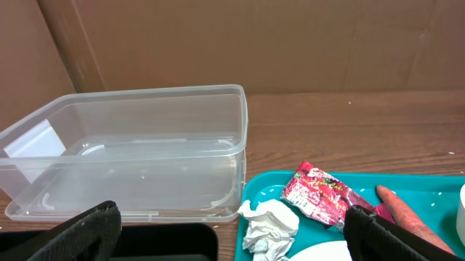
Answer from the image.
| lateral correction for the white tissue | right |
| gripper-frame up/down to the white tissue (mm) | down 120 |
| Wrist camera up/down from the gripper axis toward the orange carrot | down |
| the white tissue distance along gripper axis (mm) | 109 |
